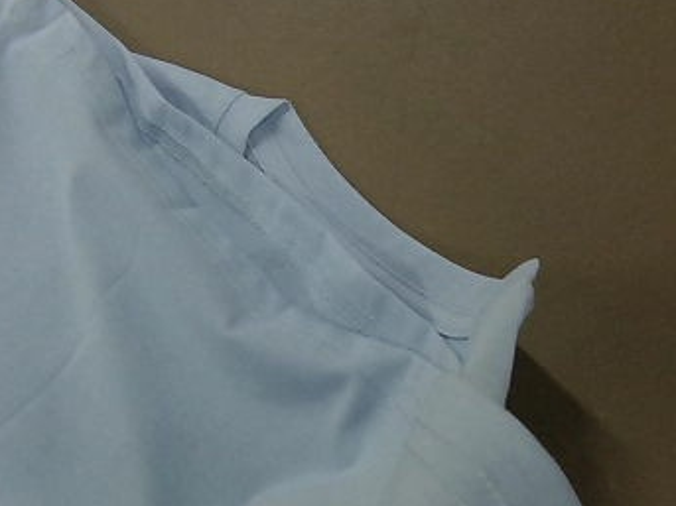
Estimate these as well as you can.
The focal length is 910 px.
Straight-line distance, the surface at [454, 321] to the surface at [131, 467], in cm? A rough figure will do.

14 cm.

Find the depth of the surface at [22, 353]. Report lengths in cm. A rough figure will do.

39 cm.

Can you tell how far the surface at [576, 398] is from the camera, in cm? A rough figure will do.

33 cm.

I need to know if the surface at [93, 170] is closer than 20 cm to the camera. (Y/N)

N.

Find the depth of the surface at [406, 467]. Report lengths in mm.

291 mm.

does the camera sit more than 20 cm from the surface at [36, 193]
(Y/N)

Y.

